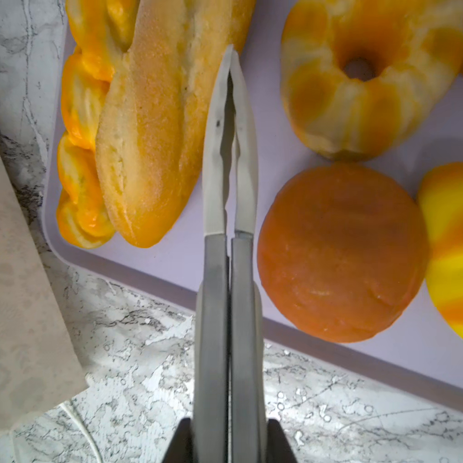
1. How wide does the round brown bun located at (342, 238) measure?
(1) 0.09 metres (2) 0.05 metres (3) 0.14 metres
1
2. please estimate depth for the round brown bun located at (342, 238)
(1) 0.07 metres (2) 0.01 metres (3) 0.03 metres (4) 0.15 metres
4
